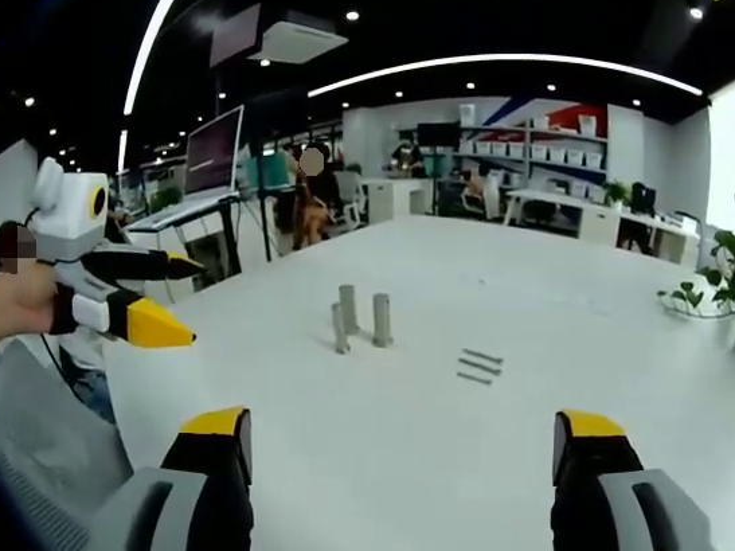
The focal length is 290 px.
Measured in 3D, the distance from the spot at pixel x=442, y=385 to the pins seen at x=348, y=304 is 15 centimetres.
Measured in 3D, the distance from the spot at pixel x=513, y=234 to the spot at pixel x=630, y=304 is 53 centimetres.
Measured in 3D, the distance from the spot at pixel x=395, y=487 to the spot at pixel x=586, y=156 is 550 centimetres.
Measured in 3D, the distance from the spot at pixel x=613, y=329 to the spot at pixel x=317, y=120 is 661 centimetres.
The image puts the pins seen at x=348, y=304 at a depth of 36 centimetres.
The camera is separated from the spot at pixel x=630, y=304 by 38 centimetres.
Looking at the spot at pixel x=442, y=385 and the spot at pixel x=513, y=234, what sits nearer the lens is the spot at pixel x=442, y=385.
